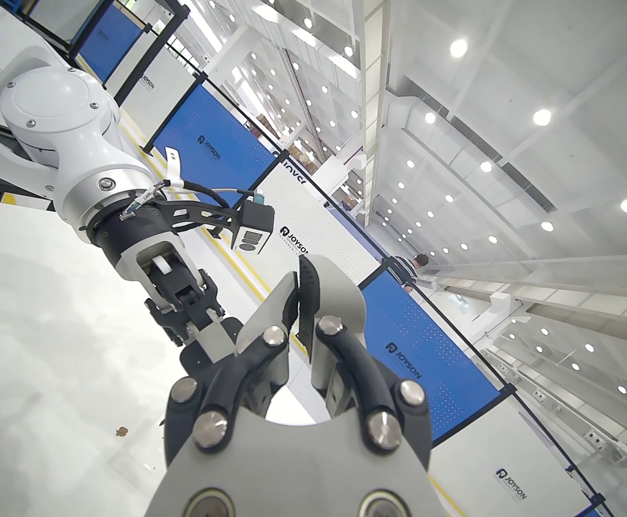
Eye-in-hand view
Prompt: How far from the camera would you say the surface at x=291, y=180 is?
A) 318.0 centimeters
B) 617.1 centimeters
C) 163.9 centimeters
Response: C

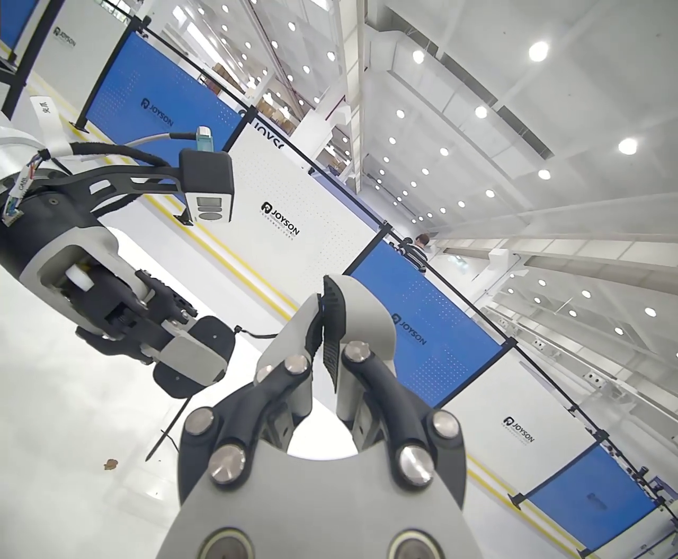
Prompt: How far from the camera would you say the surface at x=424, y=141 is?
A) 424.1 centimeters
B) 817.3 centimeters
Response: A

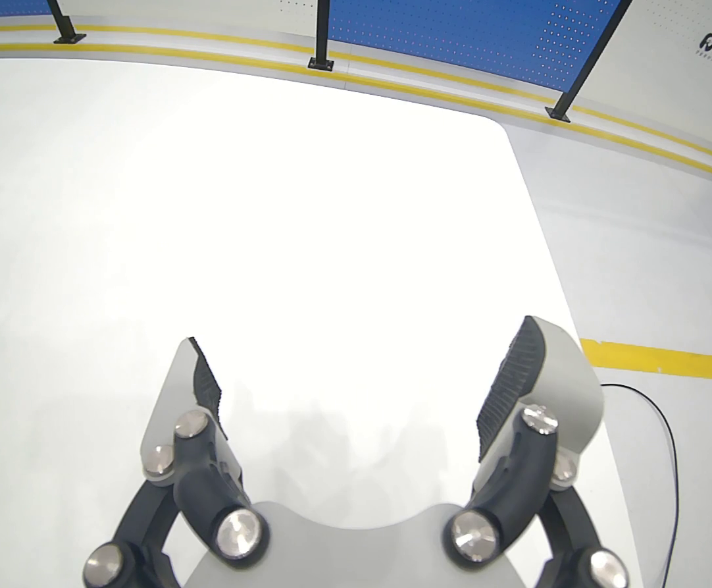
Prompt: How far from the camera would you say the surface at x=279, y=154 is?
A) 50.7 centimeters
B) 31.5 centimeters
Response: B

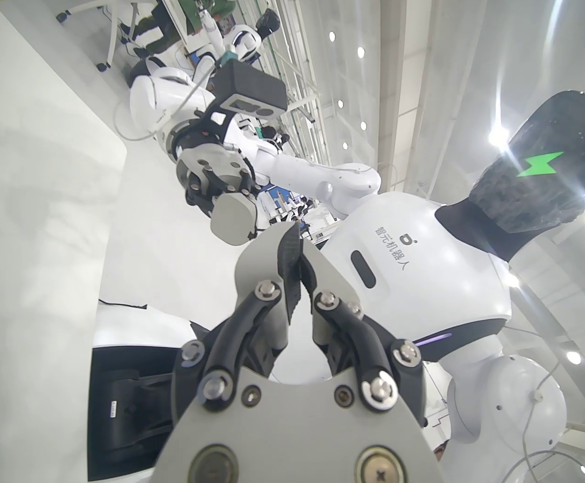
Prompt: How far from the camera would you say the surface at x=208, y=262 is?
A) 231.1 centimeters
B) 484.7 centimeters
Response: A

